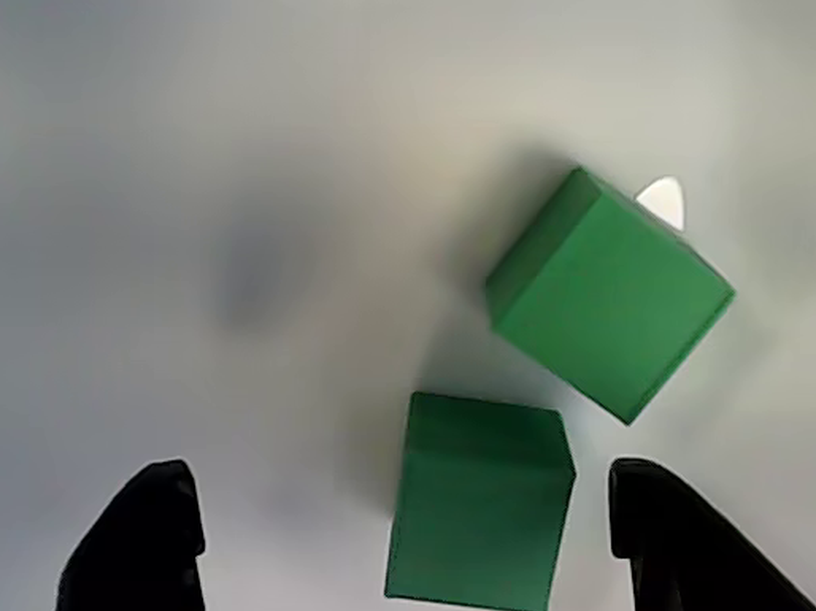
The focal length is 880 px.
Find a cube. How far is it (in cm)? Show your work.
Pixel: (489, 475)
Opposite edges: (399, 493), (565, 517)
Span in pixels = sqrt((565 - 399)^2 + (517 - 493)^2) = 168 px
Actual span ≈ 2.0 cm
Distance = focal length * actual span / span in pixels = 880 * 2.0 / 168 = 10.5 cm
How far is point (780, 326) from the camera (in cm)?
11.9
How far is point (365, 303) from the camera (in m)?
0.114
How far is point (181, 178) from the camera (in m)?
0.108
